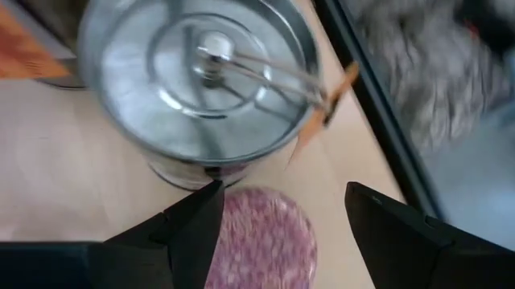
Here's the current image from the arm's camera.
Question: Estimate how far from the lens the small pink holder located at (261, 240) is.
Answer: About 12.8 centimetres.

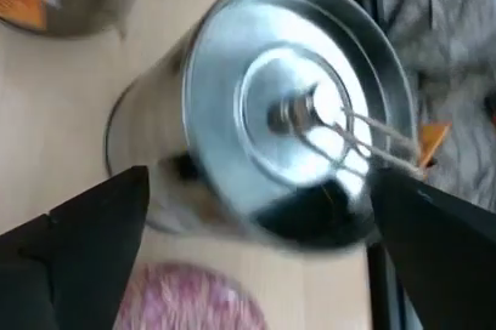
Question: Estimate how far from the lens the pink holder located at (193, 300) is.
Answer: About 13.7 centimetres.

